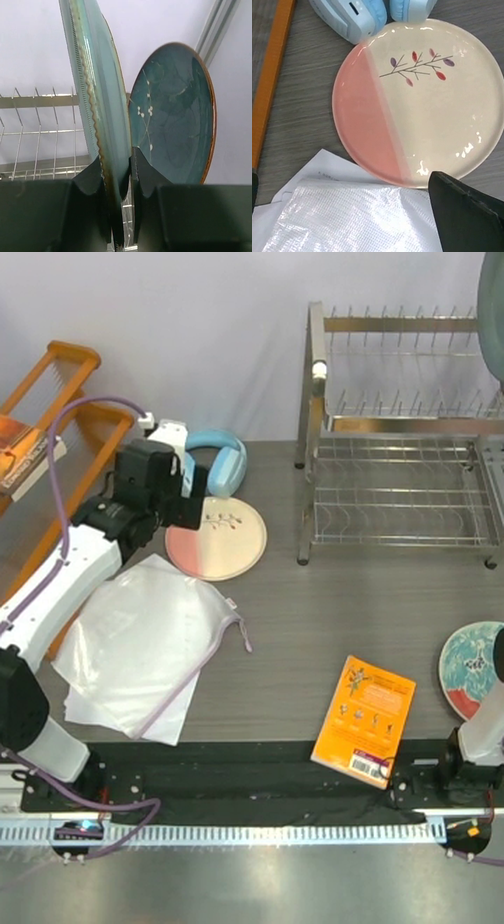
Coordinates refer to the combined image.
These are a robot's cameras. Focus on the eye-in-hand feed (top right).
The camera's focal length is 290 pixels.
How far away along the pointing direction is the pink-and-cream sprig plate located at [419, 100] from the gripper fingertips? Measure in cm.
About 18.6 centimetres.
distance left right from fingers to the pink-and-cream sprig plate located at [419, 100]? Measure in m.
It comes to 0.088 metres to the right.
